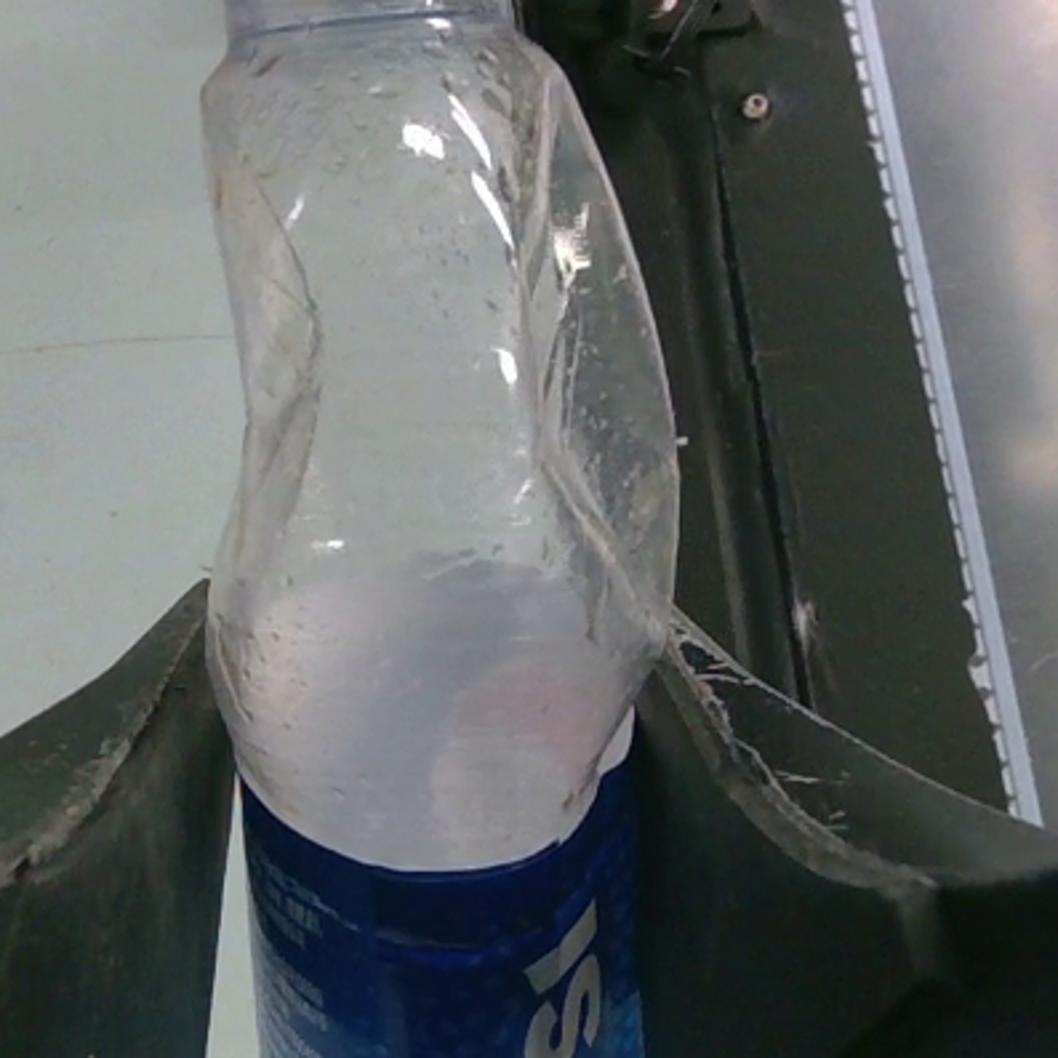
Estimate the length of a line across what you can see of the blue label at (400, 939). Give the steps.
True size ≈ 3.7 cm
Opposite edges: (253, 945), (634, 930)
Size in the image = √((634 - 253)² + (945 - 930)²) = 381 px
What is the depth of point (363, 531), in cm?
9.5
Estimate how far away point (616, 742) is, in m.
0.106
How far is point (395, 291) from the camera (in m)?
0.096
